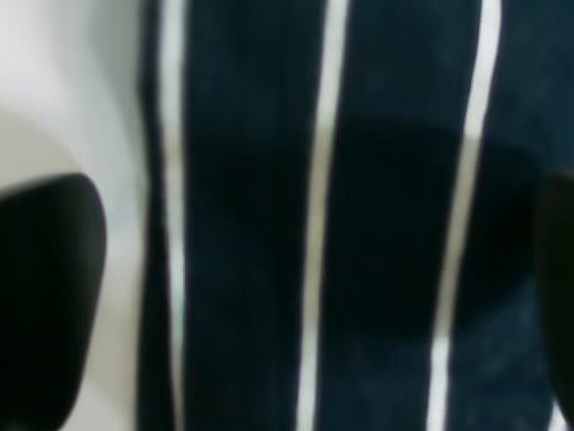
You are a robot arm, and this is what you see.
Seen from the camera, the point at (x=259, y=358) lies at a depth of 5.5 in.
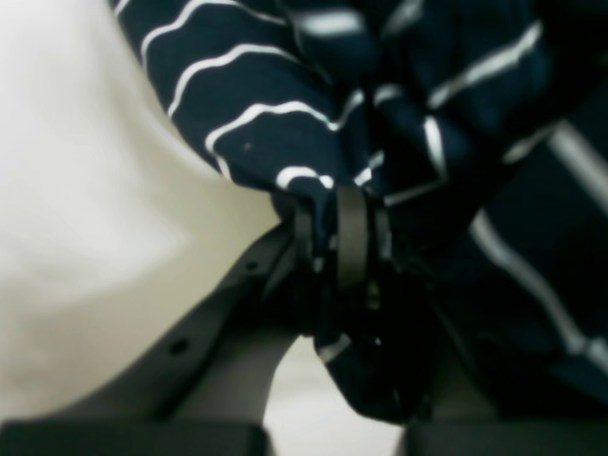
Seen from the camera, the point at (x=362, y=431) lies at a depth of 7.2 in.
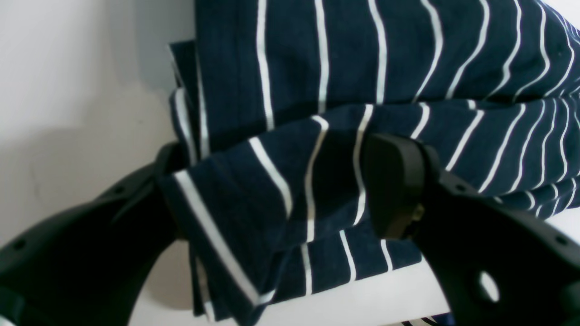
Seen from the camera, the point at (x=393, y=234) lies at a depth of 3.2 in.
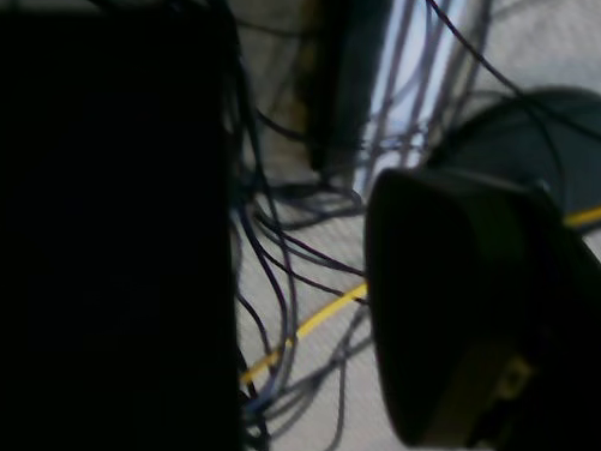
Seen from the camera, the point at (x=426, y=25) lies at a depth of 22.8 in.
